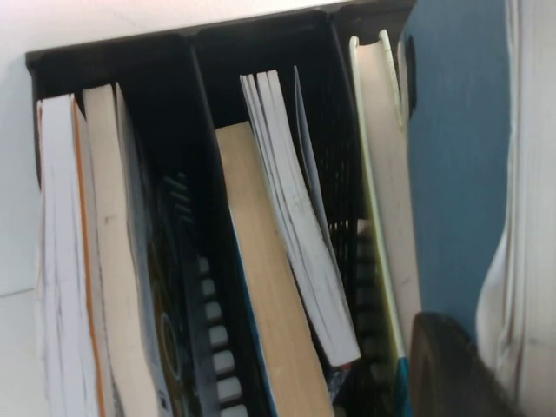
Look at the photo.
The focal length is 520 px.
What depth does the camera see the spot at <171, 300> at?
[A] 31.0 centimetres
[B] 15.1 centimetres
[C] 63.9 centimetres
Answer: [A]
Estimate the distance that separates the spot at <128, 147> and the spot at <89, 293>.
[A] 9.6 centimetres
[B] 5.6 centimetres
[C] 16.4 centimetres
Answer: [A]
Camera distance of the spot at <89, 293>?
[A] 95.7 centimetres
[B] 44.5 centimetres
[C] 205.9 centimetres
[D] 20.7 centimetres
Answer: [D]
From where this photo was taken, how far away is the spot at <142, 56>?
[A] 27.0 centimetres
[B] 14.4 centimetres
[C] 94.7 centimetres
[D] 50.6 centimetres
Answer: [A]
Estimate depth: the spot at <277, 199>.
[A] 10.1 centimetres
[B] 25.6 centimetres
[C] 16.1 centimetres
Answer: [B]
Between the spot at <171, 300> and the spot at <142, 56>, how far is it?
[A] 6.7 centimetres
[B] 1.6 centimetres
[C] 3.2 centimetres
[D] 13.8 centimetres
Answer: [D]
